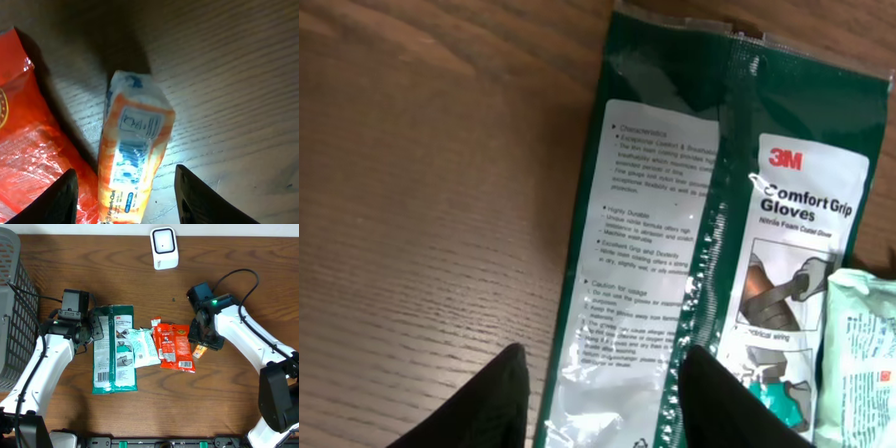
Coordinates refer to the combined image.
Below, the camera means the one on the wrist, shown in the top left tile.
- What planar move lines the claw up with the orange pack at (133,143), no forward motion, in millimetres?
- right by 5 millimeters, then up by 21 millimeters
